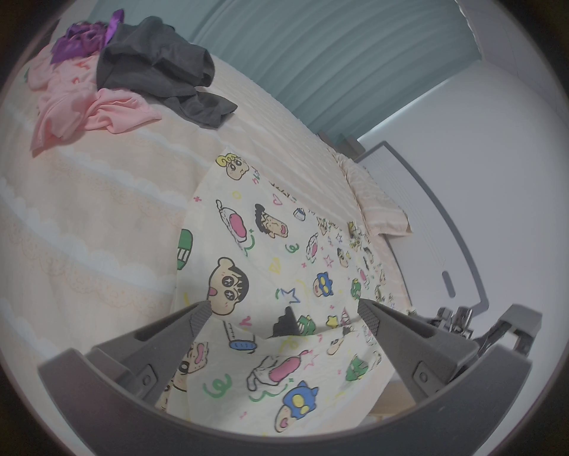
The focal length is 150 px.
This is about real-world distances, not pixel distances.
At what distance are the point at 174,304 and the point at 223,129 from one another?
0.940 ft

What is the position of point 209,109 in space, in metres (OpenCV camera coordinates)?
(-0.127, -0.200, 0.205)

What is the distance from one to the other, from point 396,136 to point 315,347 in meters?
1.72

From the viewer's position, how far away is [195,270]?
0.11 meters

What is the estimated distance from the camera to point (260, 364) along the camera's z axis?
9.5cm

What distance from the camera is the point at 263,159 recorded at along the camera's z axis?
29.3 centimetres

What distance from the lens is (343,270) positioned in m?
0.29

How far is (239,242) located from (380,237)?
3.040 ft

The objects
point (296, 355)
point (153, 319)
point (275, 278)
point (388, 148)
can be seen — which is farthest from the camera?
point (388, 148)

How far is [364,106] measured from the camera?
116.4 centimetres

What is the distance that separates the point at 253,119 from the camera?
0.36 metres

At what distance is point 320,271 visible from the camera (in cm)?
24.3

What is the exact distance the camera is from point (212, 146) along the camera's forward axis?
8.02 inches

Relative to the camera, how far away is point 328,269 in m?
0.26

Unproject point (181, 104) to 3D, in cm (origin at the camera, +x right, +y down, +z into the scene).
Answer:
(-17.2, -20.7, 18.4)

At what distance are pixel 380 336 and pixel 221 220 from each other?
0.519 feet

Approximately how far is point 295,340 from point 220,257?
0.320ft

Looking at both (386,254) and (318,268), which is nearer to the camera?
(318,268)

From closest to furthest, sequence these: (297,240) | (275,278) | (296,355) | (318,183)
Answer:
(296,355) → (275,278) → (297,240) → (318,183)

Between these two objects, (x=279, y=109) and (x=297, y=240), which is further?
(x=279, y=109)

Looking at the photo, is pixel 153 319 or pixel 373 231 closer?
pixel 153 319

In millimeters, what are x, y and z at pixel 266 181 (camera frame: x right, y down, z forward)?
(-28, -74, 238)

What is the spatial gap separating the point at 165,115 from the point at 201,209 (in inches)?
7.04
